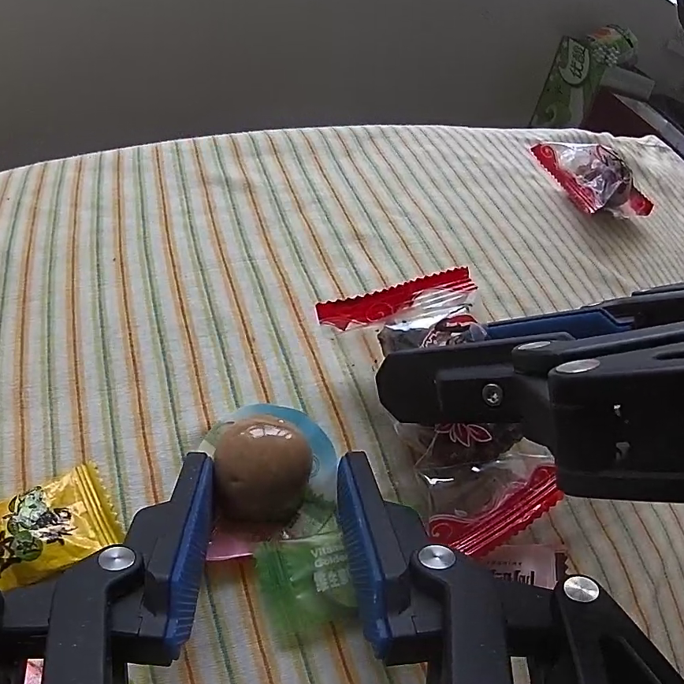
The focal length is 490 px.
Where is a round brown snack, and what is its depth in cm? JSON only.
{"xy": [261, 452], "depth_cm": 11.3}
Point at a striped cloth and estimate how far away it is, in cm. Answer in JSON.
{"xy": [90, 306], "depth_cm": 15.7}
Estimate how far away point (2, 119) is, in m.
0.520
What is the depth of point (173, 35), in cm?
51.6
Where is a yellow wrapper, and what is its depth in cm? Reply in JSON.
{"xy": [33, 534], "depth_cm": 10.3}
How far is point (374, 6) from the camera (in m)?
0.550
